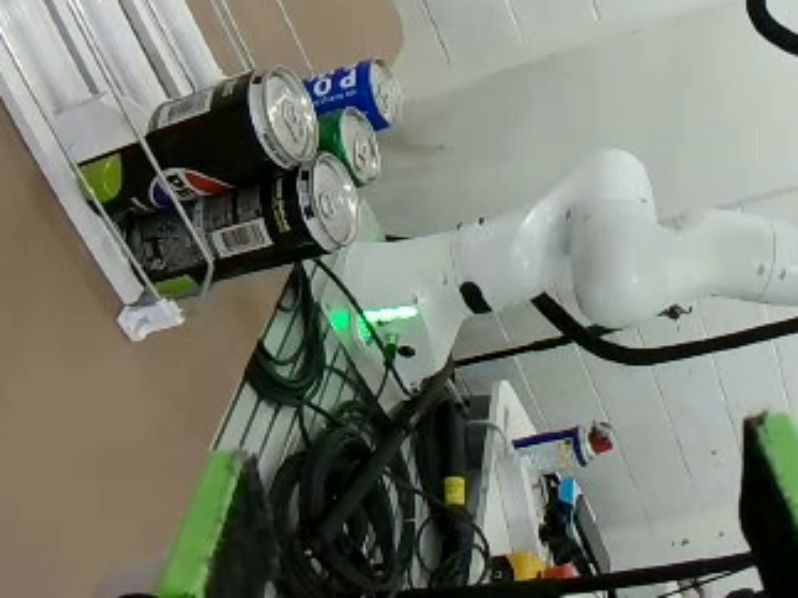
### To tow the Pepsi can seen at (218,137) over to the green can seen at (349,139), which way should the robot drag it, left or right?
right

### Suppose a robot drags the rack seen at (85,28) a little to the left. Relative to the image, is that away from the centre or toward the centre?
away from the centre

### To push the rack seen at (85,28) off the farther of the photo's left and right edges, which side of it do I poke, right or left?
left

